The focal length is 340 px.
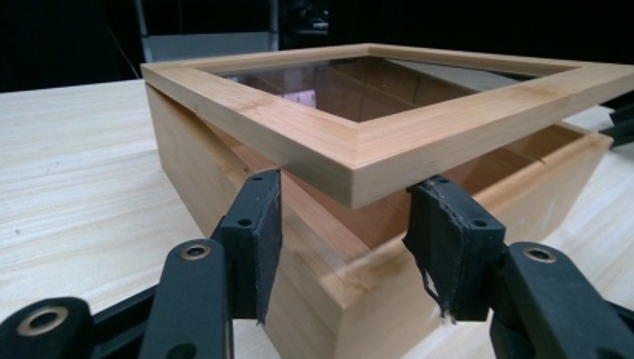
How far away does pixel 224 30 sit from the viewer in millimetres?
2092

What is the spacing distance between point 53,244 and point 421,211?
228 mm

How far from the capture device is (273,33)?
2194mm

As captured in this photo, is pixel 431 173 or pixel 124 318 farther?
pixel 431 173

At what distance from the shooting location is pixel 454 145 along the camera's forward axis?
95 mm

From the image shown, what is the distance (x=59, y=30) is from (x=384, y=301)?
2.098 metres

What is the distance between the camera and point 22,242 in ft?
0.676

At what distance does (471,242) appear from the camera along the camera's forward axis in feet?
0.226

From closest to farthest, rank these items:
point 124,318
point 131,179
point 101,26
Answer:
point 124,318 → point 131,179 → point 101,26

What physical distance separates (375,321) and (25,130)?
38.8cm

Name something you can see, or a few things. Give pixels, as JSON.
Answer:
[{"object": "slightly raised glass-paned wooden lid", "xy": [421, 137]}]

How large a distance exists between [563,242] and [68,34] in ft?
6.871

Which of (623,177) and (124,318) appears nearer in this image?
(124,318)

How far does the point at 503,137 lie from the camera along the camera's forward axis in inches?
4.56

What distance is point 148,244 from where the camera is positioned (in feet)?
0.697

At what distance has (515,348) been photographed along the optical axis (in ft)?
0.197

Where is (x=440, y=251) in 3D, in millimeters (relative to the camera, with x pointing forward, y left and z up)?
(79, -29, -17)

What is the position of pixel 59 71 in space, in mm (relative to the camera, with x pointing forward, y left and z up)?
(1721, 1330, 558)
